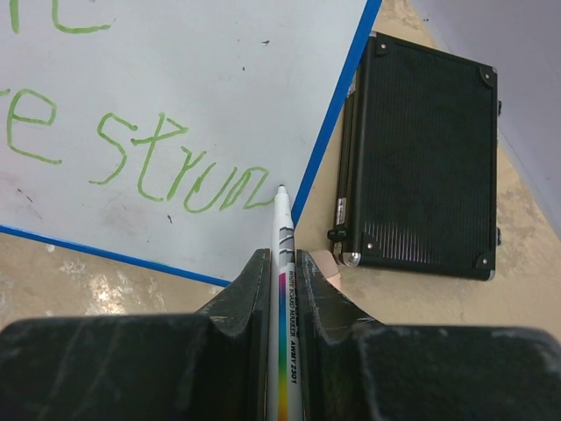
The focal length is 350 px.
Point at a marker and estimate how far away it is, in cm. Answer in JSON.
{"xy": [283, 368], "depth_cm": 9.5}
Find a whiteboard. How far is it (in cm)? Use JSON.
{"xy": [159, 118], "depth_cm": 17.0}
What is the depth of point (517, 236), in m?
0.522
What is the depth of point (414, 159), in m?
0.421
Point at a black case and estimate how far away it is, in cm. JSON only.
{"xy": [417, 189], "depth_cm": 41.7}
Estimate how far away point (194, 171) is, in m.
0.184
